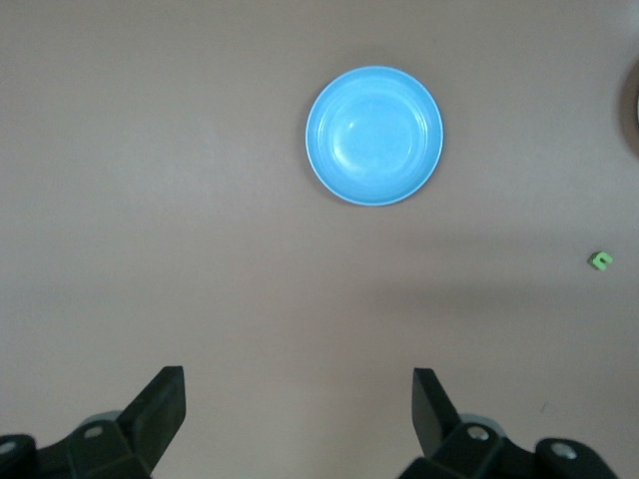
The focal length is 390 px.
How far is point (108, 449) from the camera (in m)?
0.096
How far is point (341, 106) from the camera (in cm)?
57.6
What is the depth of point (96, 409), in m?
0.652
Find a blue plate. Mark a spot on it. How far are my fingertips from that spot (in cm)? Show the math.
Where the fingertips would meet: at (298, 390), depth ~ 16.4 cm
Blue plate: at (373, 127), depth ~ 58.1 cm
Forward = object depth - fingertip depth = 58.1 - 16.4 = 41.7 cm
Right of the fingertips ~ 8.7 cm
Down from the fingertips ~ -23.8 cm
Straight-line distance = sqrt(forward**2 + right**2 + down**2) = sqrt(41.7**2 + 8.7**2 + (-23.8)**2) = 48.8 cm
